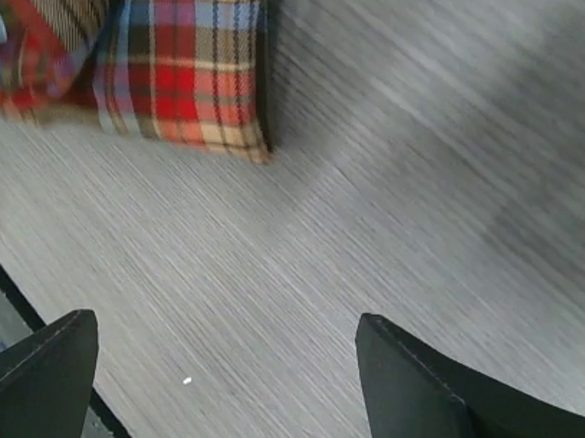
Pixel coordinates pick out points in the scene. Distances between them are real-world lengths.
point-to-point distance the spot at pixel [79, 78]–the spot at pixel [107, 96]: 1.4 centimetres
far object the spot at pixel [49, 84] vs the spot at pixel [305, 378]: The spot at pixel [305, 378]
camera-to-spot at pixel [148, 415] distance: 33.0 centimetres
